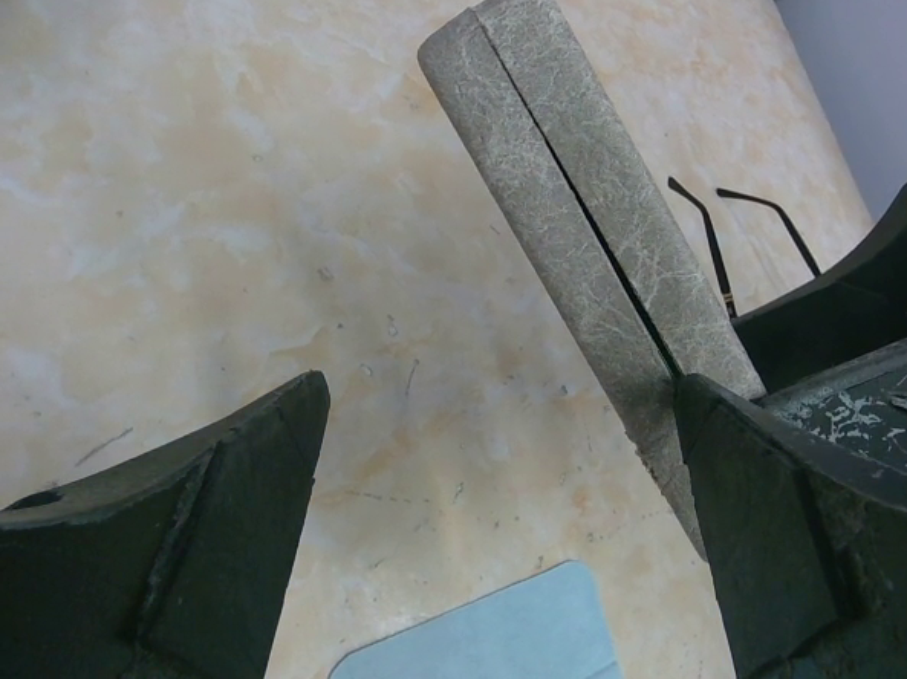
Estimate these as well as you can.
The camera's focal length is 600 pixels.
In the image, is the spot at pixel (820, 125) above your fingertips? yes
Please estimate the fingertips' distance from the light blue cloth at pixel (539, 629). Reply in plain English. approx 17.3cm
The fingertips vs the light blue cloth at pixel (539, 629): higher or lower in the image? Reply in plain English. In the image, the fingertips appear higher than the light blue cloth at pixel (539, 629).
